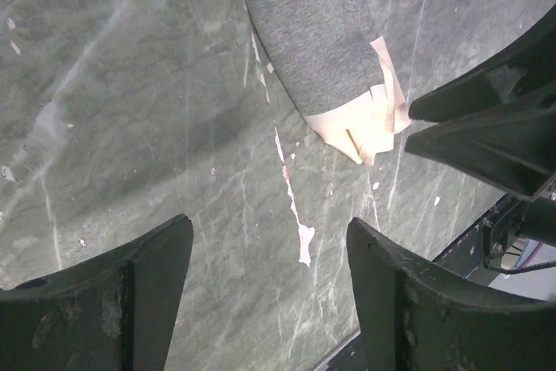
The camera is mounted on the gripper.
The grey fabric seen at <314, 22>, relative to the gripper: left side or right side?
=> right
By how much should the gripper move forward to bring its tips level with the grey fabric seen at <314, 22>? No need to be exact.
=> about 12cm
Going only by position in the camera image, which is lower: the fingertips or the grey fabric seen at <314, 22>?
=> the fingertips
